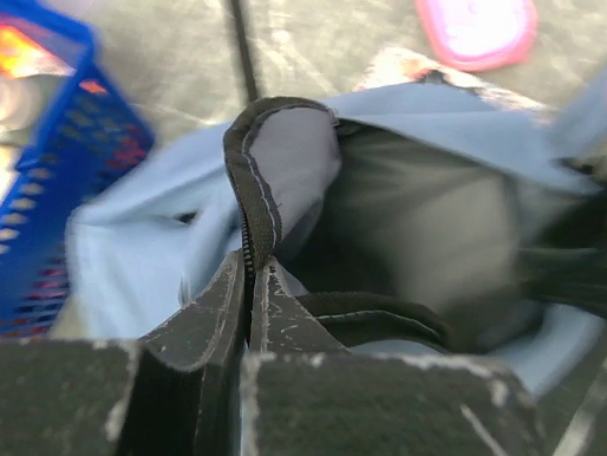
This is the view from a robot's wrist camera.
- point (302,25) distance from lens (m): 0.597
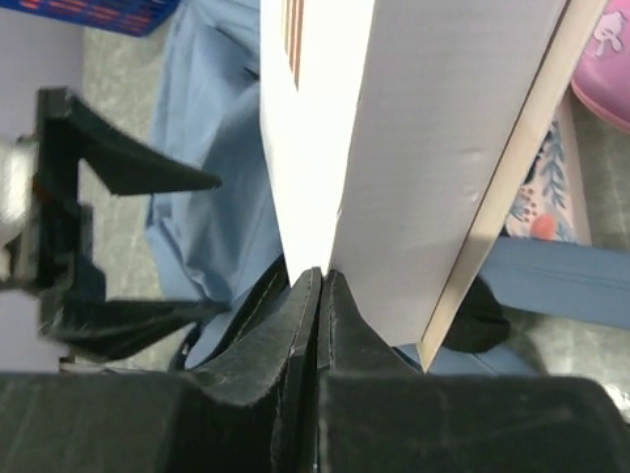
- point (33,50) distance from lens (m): 0.872
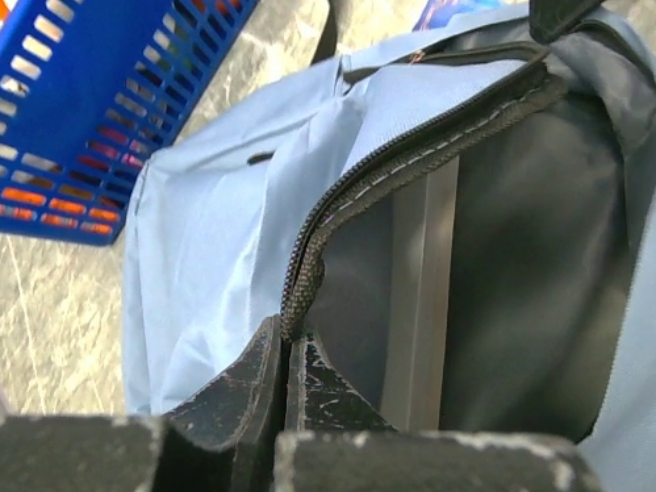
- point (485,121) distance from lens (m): 0.156
